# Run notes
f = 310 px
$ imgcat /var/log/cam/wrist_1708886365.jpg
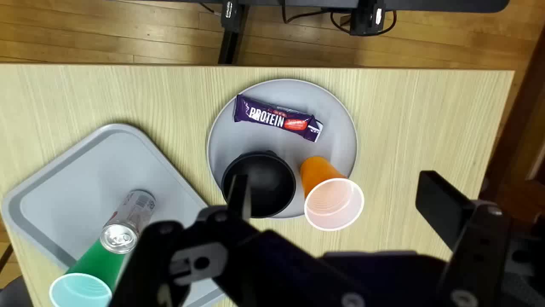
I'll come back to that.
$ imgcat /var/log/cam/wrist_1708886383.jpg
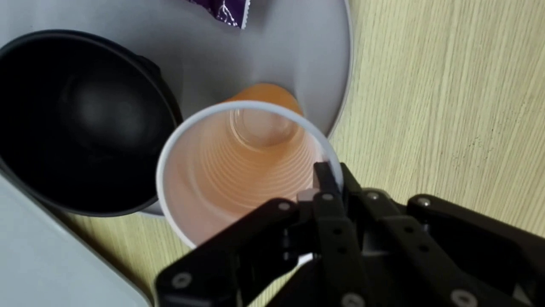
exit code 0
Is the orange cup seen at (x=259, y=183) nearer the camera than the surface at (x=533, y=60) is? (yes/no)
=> yes
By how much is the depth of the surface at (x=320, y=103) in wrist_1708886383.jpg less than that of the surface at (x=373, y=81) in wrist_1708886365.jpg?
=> 271mm
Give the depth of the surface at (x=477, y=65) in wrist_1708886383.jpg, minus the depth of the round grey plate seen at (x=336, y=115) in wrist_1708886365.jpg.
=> -292mm
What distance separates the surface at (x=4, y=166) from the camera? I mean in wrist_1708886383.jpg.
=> roughly 196mm
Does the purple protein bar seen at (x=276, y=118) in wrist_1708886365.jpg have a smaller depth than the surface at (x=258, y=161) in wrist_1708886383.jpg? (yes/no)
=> no
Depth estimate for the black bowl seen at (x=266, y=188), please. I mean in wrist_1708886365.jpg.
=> roughly 569mm
